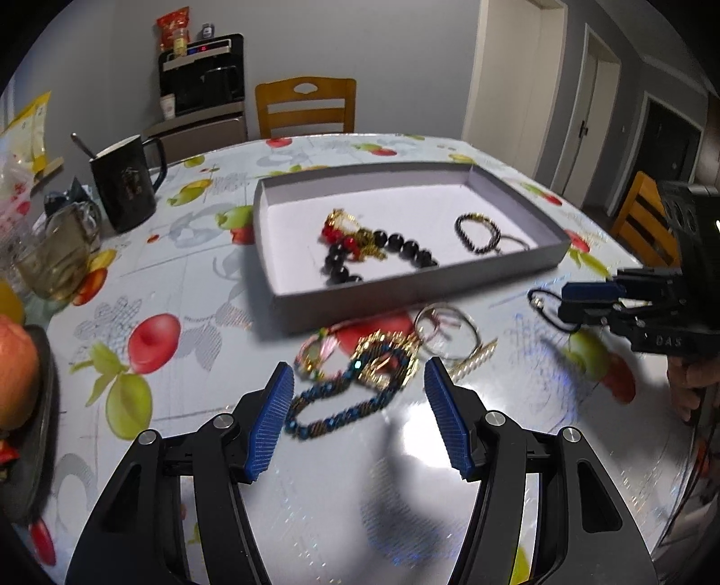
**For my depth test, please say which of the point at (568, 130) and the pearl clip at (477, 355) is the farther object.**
the point at (568, 130)

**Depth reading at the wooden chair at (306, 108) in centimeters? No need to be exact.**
approx. 98 cm

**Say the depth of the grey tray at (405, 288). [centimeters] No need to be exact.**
approx. 18 cm

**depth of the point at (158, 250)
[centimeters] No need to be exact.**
approx. 24 cm

